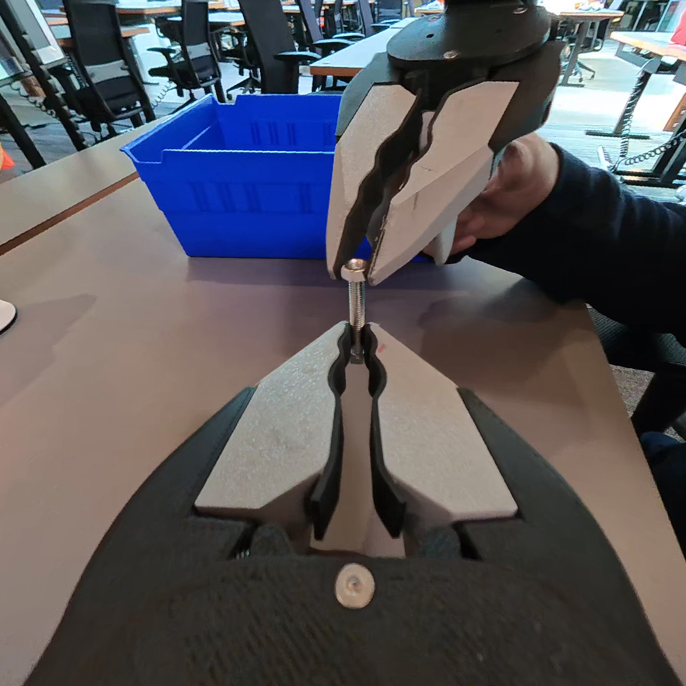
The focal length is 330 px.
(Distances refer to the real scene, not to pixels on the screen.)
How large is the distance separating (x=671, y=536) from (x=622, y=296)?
18.4cm

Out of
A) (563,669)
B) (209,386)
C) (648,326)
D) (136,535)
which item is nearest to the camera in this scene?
(563,669)

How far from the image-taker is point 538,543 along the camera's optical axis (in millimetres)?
56

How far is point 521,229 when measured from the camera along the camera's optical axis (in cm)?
24.1

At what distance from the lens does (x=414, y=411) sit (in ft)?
0.28

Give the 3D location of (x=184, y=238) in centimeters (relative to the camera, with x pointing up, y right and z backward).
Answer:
(10.2, -15.5, -34.0)

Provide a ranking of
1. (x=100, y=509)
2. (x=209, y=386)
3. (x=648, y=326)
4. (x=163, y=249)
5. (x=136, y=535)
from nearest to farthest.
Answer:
1. (x=136, y=535)
2. (x=100, y=509)
3. (x=209, y=386)
4. (x=648, y=326)
5. (x=163, y=249)

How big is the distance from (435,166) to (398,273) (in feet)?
0.69

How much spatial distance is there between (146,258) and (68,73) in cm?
296.6

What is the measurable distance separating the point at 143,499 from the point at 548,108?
7.23 inches

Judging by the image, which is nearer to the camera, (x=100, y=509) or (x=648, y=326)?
(x=100, y=509)

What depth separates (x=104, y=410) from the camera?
0.740ft

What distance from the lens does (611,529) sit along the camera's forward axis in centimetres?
16.1

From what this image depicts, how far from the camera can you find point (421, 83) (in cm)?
15.7

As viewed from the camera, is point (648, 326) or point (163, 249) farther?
point (163, 249)

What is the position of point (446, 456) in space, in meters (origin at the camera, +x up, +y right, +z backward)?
(-0.026, 0.024, -0.073)

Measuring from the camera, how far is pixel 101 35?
2274mm

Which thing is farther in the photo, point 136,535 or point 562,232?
point 562,232

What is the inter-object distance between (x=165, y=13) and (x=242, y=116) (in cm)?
404.6

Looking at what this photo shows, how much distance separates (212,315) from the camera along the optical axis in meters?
0.29

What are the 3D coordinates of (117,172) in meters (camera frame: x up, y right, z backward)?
(0.258, -0.344, -0.536)

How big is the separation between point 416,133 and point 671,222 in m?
0.23

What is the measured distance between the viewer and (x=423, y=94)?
16.1 centimetres
